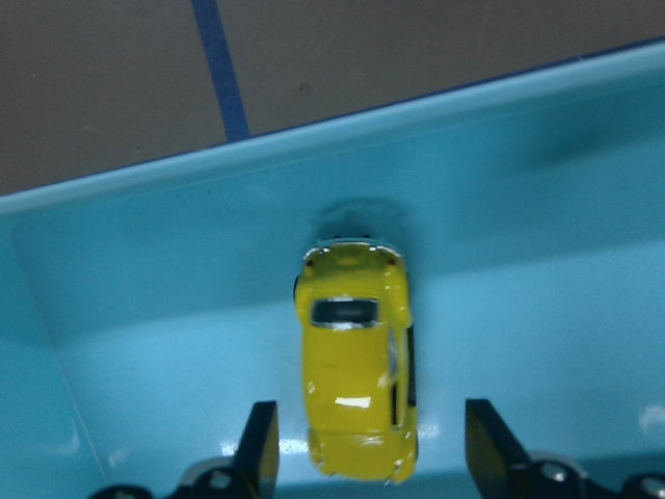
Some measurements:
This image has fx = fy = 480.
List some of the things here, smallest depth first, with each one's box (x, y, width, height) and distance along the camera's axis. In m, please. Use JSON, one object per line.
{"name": "yellow toy car", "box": [294, 238, 124, 244], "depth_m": 0.178}
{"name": "blue plastic bin", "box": [0, 44, 665, 455], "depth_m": 0.227}

